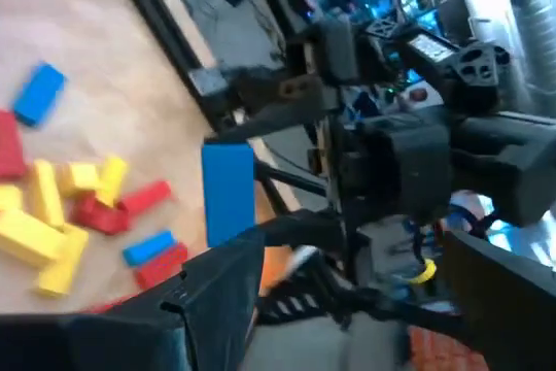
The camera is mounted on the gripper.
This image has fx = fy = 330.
1. Suppose the blue block @ (x=229, y=163) slid a tiny bit left within the picture. Would its on-screen distance from the yellow block @ (x=23, y=236) grow?
no
2. Suppose the image were accidentally flipped horizontally. Would the blue block @ (x=229, y=163) then show up to the left or right of the yellow block @ (x=23, y=236)?
left
